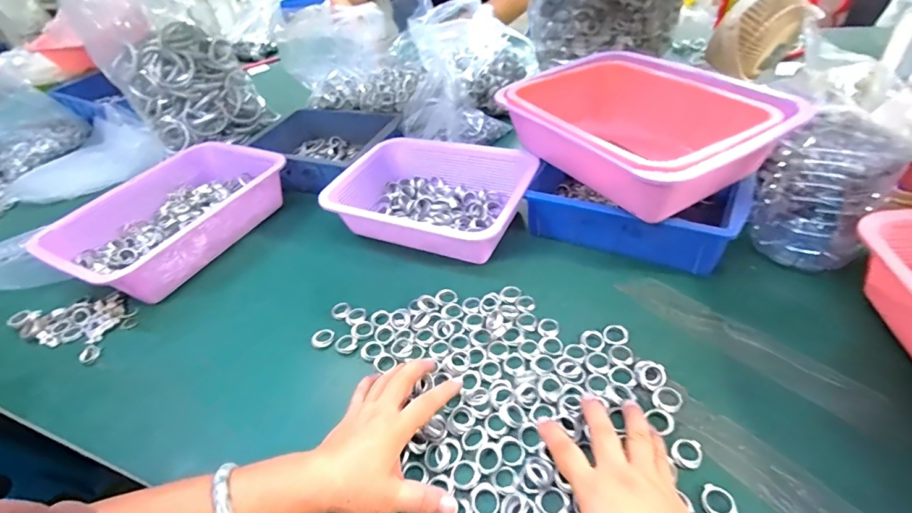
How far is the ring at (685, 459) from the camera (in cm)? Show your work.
Edge pixels: (670, 453), (702, 453)
Physical size ≈ 2.7 cm
Size in the image = 702 - 670 = 32 px
Focal length ≈ 430 px
Depth = focal length × physical size / size in the image = 430 × 2.7 / 32 = 36.3 cm
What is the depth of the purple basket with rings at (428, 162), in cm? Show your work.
Edge pixels: (340, 173), (515, 215)
Physical size ≈ 25.4 cm
Size in the image = √((515 - 340)² + (215 - 173)²) = 180 px
Depth = focal length × physical size / size in the image = 430 × 25.4 / 180 = 60.7 cm
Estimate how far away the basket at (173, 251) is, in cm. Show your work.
Edge pixels: (71, 276), (283, 155)
Physical size ≈ 37.1 cm
Size in the image = √((283 - 71)² + (276 - 155)²) = 244 px
Depth = focal length × physical size / size in the image = 430 × 37.1 / 244 = 65.4 cm
